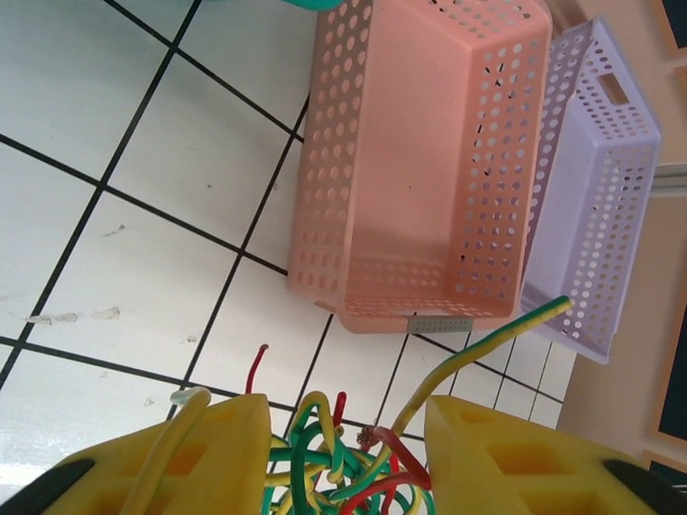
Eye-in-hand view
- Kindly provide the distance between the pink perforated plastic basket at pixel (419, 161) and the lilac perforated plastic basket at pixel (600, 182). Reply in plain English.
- ~37.8 cm
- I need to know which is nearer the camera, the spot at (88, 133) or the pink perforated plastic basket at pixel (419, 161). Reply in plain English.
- the spot at (88, 133)
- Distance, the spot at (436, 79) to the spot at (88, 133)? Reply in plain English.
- I'd say 31.2 cm.
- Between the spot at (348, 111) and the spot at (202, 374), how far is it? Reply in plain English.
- Roughly 20.9 cm in a straight line.
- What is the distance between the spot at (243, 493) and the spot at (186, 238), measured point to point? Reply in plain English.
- roughly 23.6 cm
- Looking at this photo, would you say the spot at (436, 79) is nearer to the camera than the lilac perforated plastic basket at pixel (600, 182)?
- Yep
